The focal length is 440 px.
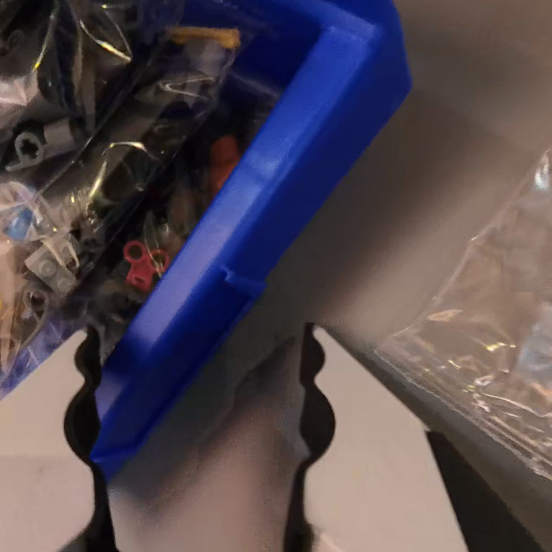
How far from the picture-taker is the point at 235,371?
0.548 ft

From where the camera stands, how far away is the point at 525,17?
154mm

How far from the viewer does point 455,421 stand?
0.439 ft

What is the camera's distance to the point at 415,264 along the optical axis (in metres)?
0.150

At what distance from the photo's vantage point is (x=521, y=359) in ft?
0.433

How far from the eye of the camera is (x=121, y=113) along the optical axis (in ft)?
0.425

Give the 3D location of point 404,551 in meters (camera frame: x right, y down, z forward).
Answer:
(0.020, 0.042, 0.064)

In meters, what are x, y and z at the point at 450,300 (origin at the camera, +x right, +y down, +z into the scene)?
(0.050, 0.010, 0.143)

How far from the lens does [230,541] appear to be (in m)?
0.151

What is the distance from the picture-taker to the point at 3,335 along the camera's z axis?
4.87 inches

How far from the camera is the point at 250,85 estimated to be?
0.524ft
